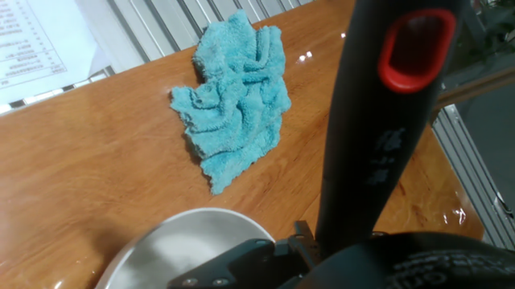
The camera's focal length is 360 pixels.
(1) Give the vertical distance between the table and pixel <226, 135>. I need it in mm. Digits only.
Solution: 30
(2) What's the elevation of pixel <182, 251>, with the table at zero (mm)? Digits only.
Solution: 17
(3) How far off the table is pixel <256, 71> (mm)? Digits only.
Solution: 24
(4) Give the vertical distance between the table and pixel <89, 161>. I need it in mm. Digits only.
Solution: 0
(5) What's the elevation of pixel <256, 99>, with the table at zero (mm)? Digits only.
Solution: 32
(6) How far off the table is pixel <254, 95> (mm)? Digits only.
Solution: 31
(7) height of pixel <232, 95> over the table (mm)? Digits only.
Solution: 32
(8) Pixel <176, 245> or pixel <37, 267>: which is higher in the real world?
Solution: pixel <176, 245>
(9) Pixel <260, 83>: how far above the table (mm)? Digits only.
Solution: 24
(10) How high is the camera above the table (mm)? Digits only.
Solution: 352
